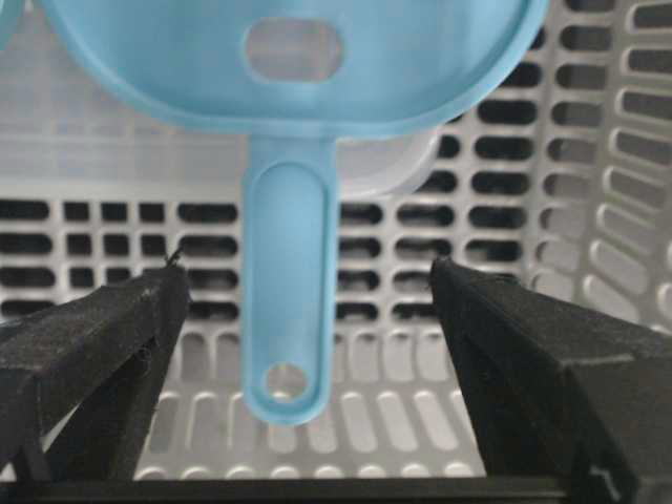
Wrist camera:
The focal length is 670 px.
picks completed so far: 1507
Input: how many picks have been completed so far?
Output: 1507 picks have been completed so far.
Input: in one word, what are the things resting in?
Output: basket
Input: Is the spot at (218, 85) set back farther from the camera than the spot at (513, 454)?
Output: Yep
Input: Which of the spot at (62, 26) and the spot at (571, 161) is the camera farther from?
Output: It would be the spot at (571, 161).
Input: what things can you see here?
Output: blue plastic utensil, grey slotted basket, translucent container, black gripper fingers
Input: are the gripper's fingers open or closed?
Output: open
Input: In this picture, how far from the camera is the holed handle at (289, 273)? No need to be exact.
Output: Looks like 0.18 meters.
